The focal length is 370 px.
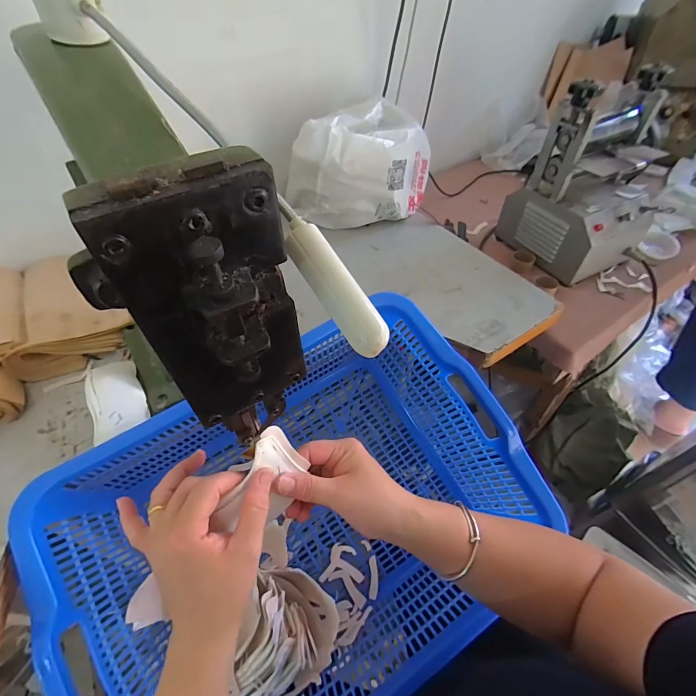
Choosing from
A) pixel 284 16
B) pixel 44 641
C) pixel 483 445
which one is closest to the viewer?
pixel 44 641

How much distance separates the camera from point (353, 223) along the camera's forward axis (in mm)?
746

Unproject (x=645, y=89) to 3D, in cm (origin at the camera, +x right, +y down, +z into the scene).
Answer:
(48.9, -42.6, 60.2)

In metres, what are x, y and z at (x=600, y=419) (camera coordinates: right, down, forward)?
(0.574, 0.163, 0.832)

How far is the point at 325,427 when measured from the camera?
59.8 centimetres

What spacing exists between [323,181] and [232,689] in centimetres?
71.8

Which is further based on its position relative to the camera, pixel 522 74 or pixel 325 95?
pixel 522 74

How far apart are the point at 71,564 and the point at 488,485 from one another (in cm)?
52.8

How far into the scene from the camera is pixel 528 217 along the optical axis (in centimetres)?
70.8

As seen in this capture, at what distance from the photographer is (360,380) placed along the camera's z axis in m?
0.63

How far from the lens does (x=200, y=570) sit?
9.56 inches

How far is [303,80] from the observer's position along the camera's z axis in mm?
701

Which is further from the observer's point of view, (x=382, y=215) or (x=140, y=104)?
(x=382, y=215)

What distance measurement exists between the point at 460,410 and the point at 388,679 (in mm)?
320

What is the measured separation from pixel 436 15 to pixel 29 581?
98.8 centimetres

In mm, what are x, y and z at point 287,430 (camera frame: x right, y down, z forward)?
(-98, 133, 589)

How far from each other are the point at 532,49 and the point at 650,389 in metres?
1.07

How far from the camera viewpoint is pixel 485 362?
0.54m

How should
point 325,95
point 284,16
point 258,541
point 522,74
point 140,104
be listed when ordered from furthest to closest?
point 522,74 → point 325,95 → point 284,16 → point 258,541 → point 140,104

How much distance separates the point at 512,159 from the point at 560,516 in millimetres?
922

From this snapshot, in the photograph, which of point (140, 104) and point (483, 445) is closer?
point (140, 104)

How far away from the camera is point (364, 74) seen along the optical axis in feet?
2.45

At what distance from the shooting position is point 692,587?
2.278ft
